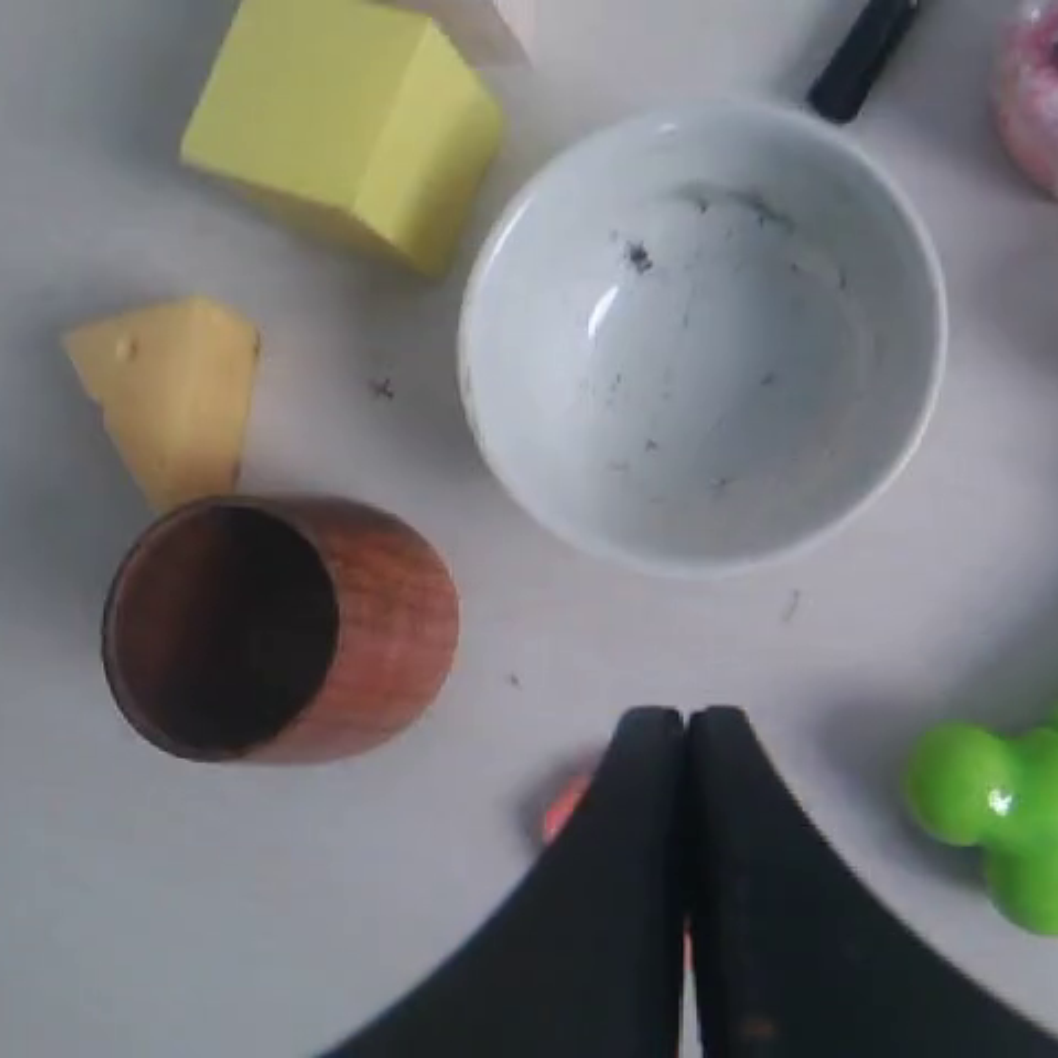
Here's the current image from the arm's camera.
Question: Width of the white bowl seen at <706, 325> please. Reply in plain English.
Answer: Edge to edge, the white bowl seen at <706, 325> spans 12 centimeters.

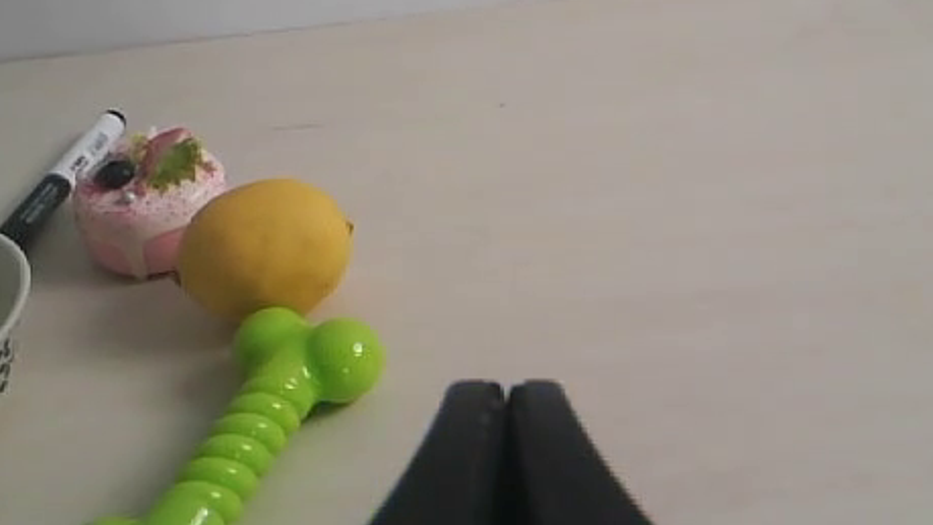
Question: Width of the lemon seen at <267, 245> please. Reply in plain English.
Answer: Edge to edge, the lemon seen at <267, 245> spans 7 centimeters.

